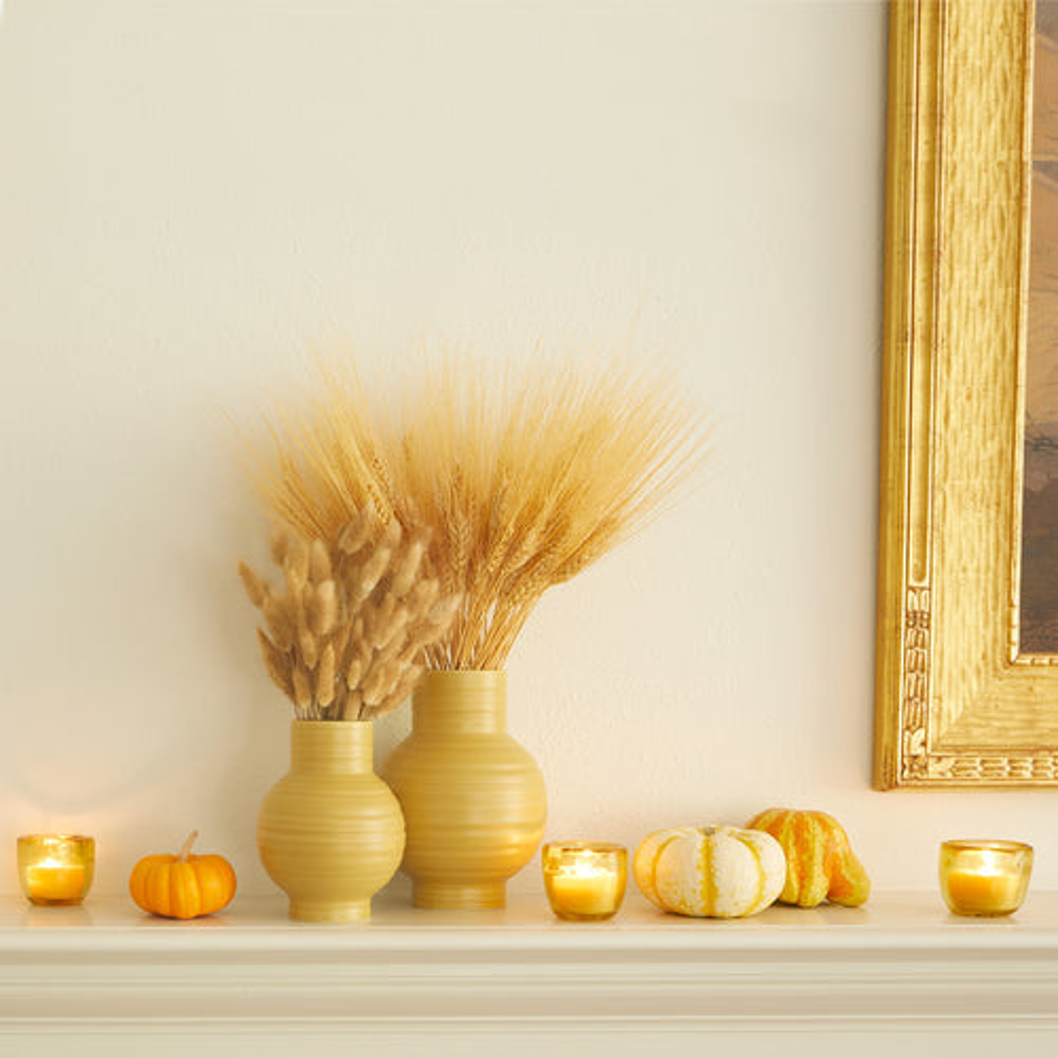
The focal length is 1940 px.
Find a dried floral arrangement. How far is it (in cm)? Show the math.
Pixel: (487, 477)
Edge pixels: (263, 489), (703, 455)
Size in pixels = √((703 - 263)² + (489 - 455)²) = 441 px
True size ≈ 38.1 cm
Distance from the camera = focal length · true size / size in pixels = 1940 · 38.1 / 441 = 167.6 cm
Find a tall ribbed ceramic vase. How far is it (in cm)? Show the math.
Pixel: (464, 792)
Edge pixels: (460, 671), (470, 908)
Size in pixels = √((470 - 460)² + (908 - 671)²) = 237 px
True size ≈ 19.9 cm
Distance from the camera = focal length · true size / size in pixels = 1940 · 19.9 / 237 = 162.9 cm
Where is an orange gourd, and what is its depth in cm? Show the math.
Pixel: (815, 858)
Edge pixels: (769, 809), (858, 906)
Size in pixels = √((858 - 769)² + (906 - 809)²) = 132 px
True size ≈ 11.4 cm
Distance from the camera = focal length · true size / size in pixels = 1940 · 11.4 / 132 = 167.5 cm
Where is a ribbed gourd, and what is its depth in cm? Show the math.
Pixel: (709, 870)
Edge pixels: (633, 868), (783, 872)
Size in pixels = √((783 - 633)² + (872 - 868)²) = 150 px
True size ≈ 12.5 cm
Distance from the camera = focal length · true size / size in pixels = 1940 · 12.5 / 150 = 161.7 cm
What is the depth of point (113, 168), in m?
1.718
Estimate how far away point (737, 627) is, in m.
1.757
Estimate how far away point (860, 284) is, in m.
1.780
